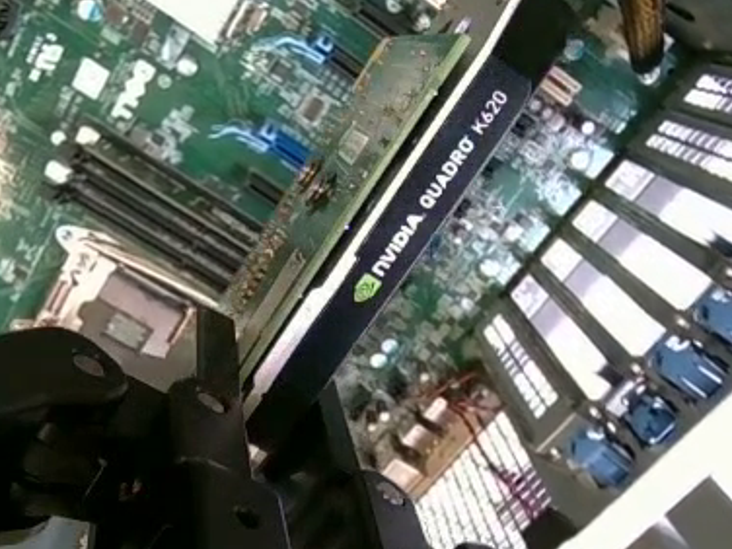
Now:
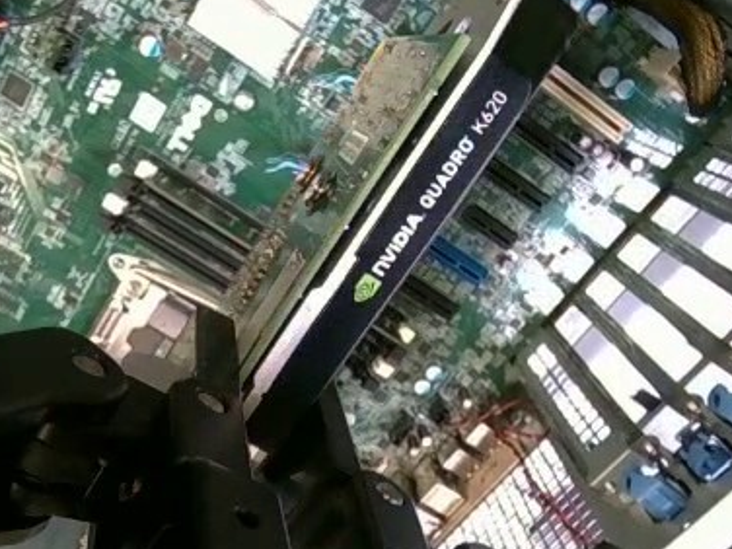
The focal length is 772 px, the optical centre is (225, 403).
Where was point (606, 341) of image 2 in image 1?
[562, 313]
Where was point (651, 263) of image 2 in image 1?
[608, 232]
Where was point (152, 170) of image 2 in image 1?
[94, 136]
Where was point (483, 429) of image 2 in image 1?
[441, 403]
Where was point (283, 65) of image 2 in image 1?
[224, 28]
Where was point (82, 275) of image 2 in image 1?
[31, 248]
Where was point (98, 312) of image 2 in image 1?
[48, 285]
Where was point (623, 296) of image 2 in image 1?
[580, 267]
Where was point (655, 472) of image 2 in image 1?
[600, 436]
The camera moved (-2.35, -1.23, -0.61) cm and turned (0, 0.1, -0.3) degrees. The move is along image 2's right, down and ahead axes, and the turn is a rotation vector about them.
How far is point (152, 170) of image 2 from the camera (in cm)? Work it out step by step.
Match in image 1: (94, 136)
Lens distortion: small
Without the rotation = (94, 136) rotated by (0, -0.1, 0.3) degrees = (94, 135)
Shift in x = 94 - 152 = -58 px
Pixels from centre = 94 - 225 = -131 px
Depth = (focal length × move right - pixels from centre × move ahead) / shift = (772 × (-2.35) - (-131) × (-0.61)) / (-58) = (-1814.2 - 79.91) / (-58) = -1894.11 / (-58) = 32.7 cm
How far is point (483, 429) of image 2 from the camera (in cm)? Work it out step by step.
Match in image 1: (441, 403)
Lens distortion: small
Without the rotation = (441, 403) rotated by (0, -0.1, 0.3) degrees = (440, 404)
Shift in x = 440 - 483 = -43 px
Pixels from centre = 440 - 225 = 215 px
Depth = (focal length × move right - pixels from centre × move ahead) / shift = (772 × (-2.35) - 215 × (-0.61)) / (-43) = (-1814.2 - (-131.15)) / (-43) = -1683.05 / (-43) = 39.1 cm
